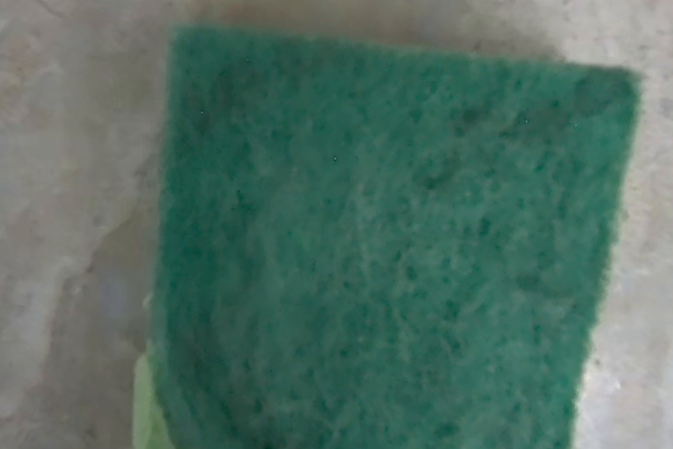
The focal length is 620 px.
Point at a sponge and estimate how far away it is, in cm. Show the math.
Pixel: (392, 193)
Edge pixels: (149, 344), (577, 389)
Size in pixels = √((577 - 149)² + (389 - 344)²) = 430 px
Physical size ≈ 6.5 cm
Depth = focal length · physical size / size in pixels = 620 · 6.5 / 430 = 9.4 cm
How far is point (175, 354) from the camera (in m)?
0.085
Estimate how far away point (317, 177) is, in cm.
8.4
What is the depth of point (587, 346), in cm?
9.5
